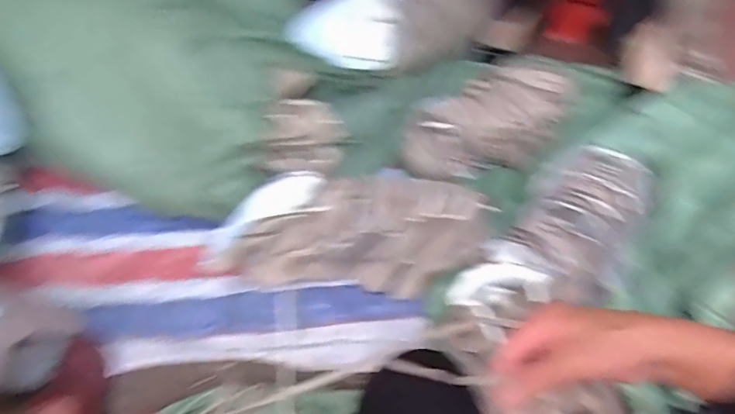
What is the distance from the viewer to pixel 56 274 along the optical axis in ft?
3.043

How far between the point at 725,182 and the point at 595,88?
1.087ft

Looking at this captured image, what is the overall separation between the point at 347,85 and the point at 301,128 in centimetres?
19.5

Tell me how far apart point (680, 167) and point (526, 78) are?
0.409 meters

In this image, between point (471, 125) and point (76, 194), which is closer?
point (471, 125)

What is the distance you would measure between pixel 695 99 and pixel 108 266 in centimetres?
132.4

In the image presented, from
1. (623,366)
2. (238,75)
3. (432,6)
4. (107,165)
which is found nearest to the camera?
(623,366)

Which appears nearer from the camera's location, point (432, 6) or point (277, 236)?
point (277, 236)

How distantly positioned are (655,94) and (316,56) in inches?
29.38

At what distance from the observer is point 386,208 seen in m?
0.853

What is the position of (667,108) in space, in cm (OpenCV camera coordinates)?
(65.0, -21.4, 105.0)

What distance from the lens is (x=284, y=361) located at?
86.3 cm

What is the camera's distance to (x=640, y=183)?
2.801 feet

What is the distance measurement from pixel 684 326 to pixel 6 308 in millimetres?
912

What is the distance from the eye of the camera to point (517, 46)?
1150mm

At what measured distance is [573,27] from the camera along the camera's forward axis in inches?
46.19

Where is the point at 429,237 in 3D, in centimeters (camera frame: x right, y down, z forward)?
(10.9, 5.3, 84.6)

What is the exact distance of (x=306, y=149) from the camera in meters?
0.959

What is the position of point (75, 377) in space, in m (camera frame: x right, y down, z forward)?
(-0.507, 0.297, 0.843)

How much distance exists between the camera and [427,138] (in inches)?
39.06

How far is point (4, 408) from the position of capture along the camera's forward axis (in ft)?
2.538

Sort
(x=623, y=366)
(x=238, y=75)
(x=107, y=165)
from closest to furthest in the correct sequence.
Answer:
1. (x=623, y=366)
2. (x=238, y=75)
3. (x=107, y=165)

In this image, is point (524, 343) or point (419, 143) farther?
point (419, 143)
